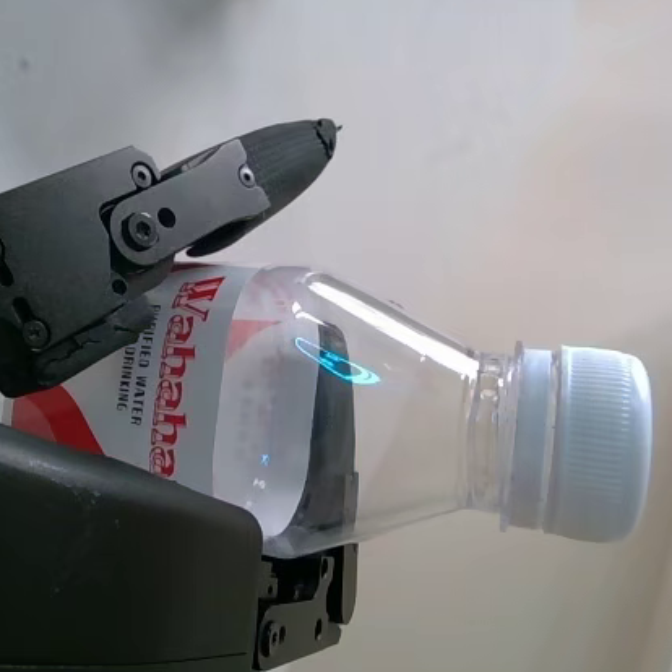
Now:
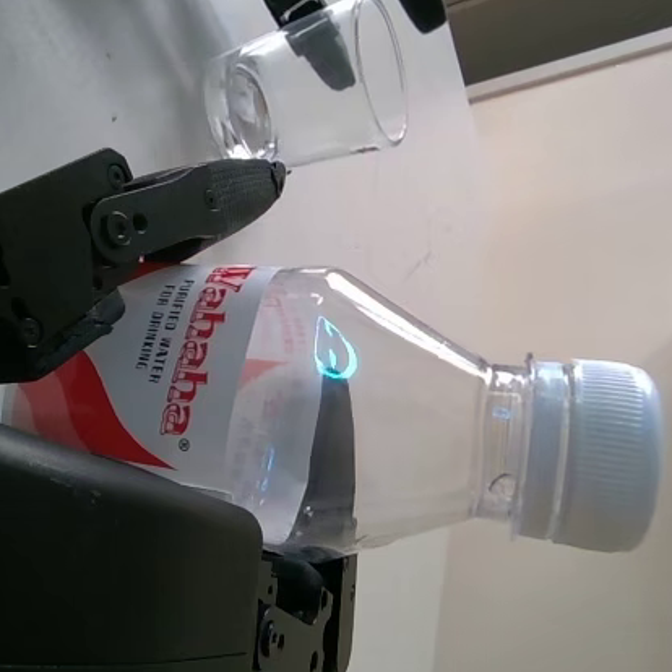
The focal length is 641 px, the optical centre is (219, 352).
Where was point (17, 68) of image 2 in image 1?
out of view
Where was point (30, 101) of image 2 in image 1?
out of view
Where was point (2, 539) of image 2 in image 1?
on the gripper
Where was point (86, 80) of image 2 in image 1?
out of view
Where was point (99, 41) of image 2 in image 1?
out of view
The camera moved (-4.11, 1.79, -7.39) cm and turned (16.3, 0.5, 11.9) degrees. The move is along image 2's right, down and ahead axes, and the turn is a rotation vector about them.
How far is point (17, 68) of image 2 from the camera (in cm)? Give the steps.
Match in image 1: out of view, so can't triangulate
Estimated depth ≈ 22.2 cm
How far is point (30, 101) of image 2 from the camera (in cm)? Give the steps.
Match in image 1: out of view, so can't triangulate
Estimated depth ≈ 22.6 cm
